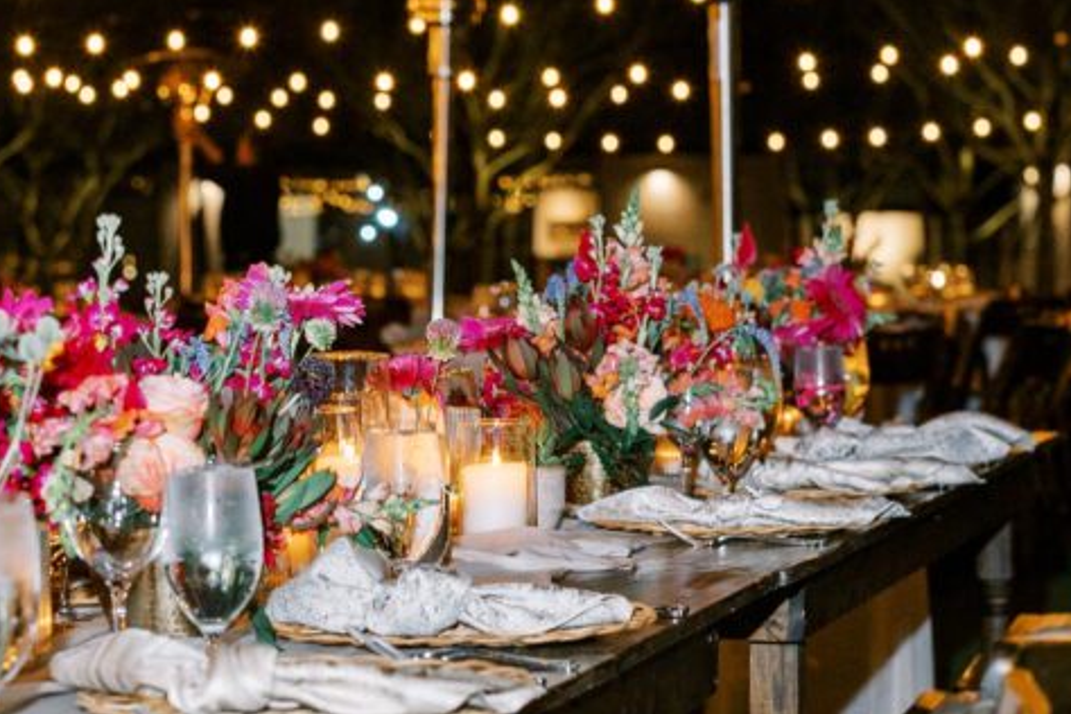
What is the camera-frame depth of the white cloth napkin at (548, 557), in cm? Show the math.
Edge pixels: (450, 557), (645, 549)
Actual span across the view ≈ 25.3 cm
Span in the image = √((645 − 450)² + (557 − 549)²) = 195 px
Focal length ≈ 2410 px
Distance from the camera = focal length × actual span ÷ span in the image = 2410 × 25.3 ÷ 195 = 312.7 cm
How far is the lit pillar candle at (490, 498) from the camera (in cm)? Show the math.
Edge pixels: (494, 458), (494, 535)
Actual span across the view ≈ 10.7 cm
Span in the image = 535 − 458 = 77 px
Distance from the camera = focal length × actual span ÷ span in the image = 2410 × 10.7 ÷ 77 = 334.9 cm
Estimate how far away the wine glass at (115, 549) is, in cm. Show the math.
Edge pixels: (158, 485), (110, 623)
Actual span across the view ≈ 15.1 cm
Span in the image = √((158 − 110)² + (623 − 485)²) = 146 px
Distance from the camera = focal length × actual span ÷ span in the image = 2410 × 15.1 ÷ 146 = 249.3 cm
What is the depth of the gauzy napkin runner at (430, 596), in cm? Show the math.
Edge pixels: (275, 589), (641, 614)
Actual span across the view ≈ 38.1 cm
Span in the image = √((641 − 275)² + (614 − 589)²) = 367 px
Distance from the camera = focal length × actual span ÷ span in the image = 2410 × 38.1 ÷ 367 = 250.2 cm
